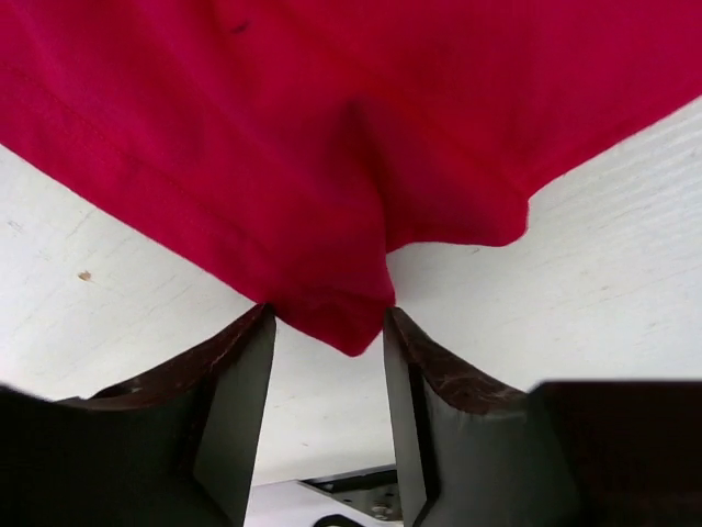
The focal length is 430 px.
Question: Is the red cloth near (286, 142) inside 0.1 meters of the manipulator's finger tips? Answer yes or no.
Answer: Yes.

